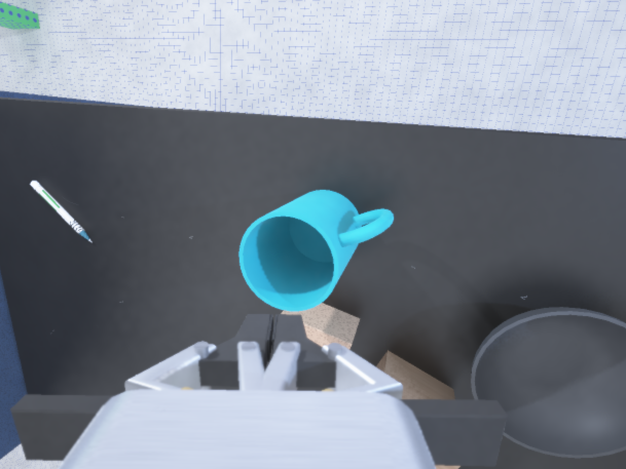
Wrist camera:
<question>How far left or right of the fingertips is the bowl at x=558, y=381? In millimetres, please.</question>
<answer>Approximately 243 mm to the right.</answer>
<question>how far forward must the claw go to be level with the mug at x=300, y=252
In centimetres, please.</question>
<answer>Estimated 21.6 cm.</answer>
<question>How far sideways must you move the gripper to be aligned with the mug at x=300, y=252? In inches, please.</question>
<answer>Should be 0.4 in to the right.</answer>
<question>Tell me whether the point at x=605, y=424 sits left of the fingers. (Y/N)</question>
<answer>N</answer>
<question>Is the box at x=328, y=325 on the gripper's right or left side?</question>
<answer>My answer: right.</answer>
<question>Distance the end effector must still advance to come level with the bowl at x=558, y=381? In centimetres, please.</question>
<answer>That'd be 14.3 cm.</answer>
